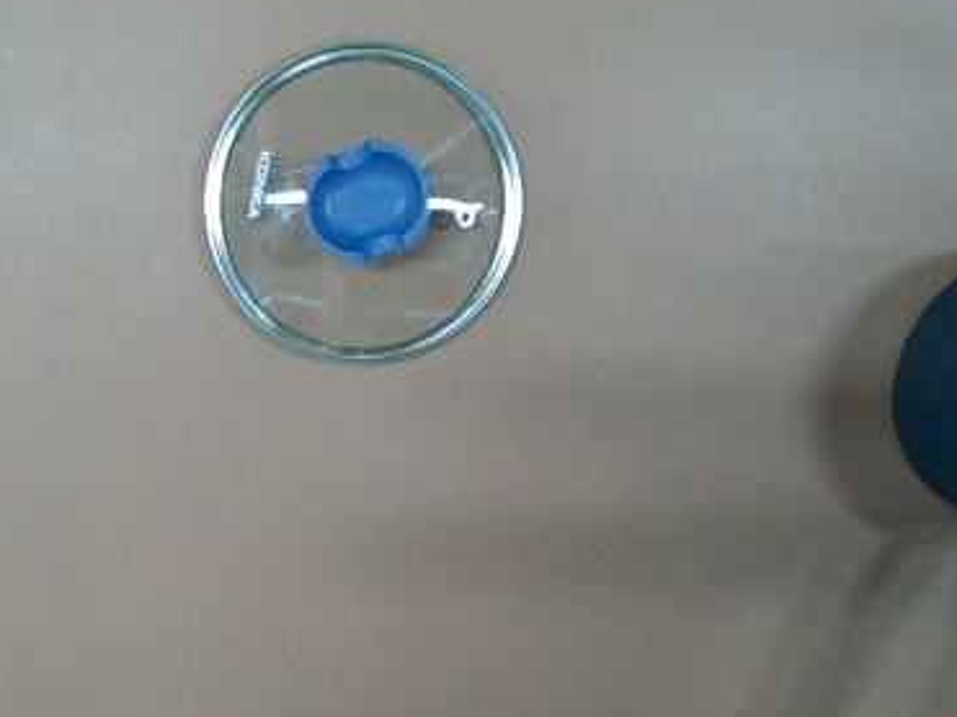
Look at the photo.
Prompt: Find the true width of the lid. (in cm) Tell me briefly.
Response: Close to 17.4 cm.

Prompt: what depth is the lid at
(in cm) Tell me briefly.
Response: 50.7 cm, roughly.

